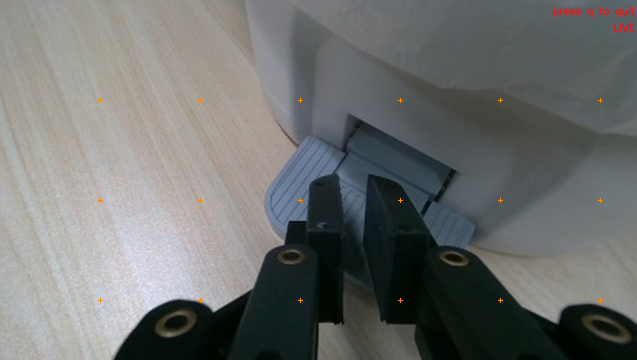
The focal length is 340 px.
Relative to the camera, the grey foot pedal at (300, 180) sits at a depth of ten centimetres.
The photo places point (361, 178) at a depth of ten centimetres.
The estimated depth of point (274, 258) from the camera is seven centimetres.
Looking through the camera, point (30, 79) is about fifteen centimetres away.
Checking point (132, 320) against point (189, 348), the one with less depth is point (189, 348).
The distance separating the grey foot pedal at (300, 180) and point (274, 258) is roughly four centimetres.
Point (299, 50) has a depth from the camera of nine centimetres.
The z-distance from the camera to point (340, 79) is ten centimetres.
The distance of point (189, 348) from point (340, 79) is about eight centimetres.
